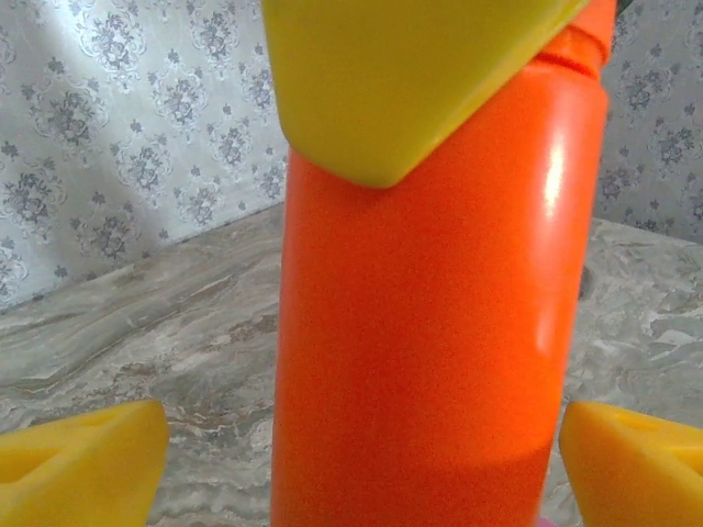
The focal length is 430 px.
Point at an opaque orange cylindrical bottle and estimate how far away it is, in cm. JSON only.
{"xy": [431, 288], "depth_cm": 6.0}
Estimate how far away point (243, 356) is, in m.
0.364
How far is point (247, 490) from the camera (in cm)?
26.2
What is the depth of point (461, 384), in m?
0.062
